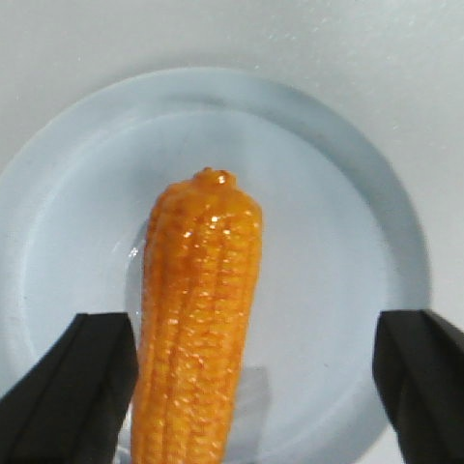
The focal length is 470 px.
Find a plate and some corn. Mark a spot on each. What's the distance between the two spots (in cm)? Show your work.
Plate: at (56, 255), depth ~ 19.8 cm
Corn: at (202, 251), depth ~ 15.2 cm
Offset across the image ~ 6.4 cm
Depth offset = 19.8 - 15.2 = 4.6 cm
Straight-line distance = sqrt(offset across the image**2 + depth offset**2) = sqrt(6.4**2 + 4.6**2) = 7.9 cm
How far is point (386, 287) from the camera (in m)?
0.204
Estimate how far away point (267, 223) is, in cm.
20.0
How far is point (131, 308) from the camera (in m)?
0.200
